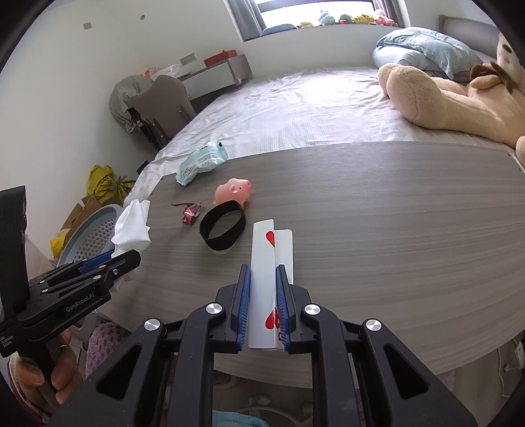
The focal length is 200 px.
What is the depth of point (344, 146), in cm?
27.7
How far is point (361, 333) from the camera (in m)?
0.06
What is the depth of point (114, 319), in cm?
19.5
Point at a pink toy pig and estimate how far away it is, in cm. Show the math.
Pixel: (238, 190)
Endpoints: (216, 190), (250, 194)
Span in the image = sqrt((250 - 216)^2 + (194 - 190)^2) = 34 px
Physical span: about 4.4 cm
Depth = focal length * physical span / span in the image = 200 * 4.4 / 34 = 25.9 cm
